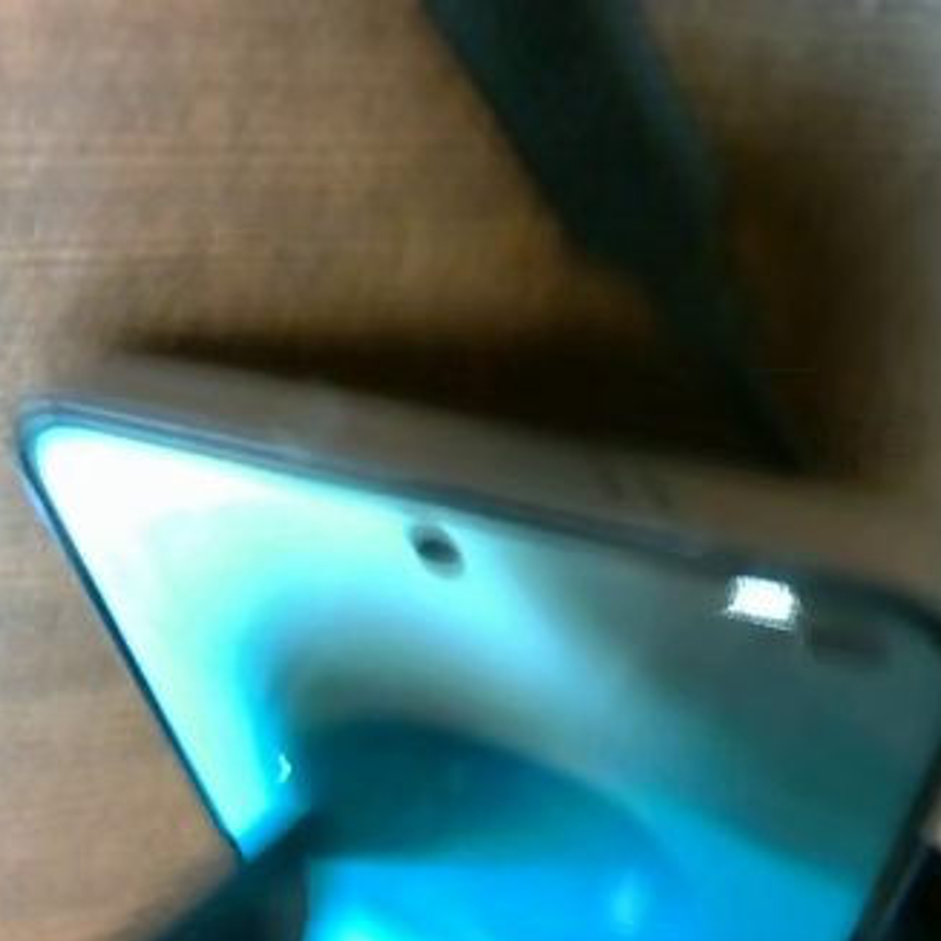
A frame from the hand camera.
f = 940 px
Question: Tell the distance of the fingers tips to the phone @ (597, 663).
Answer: Approximately 0.036 m

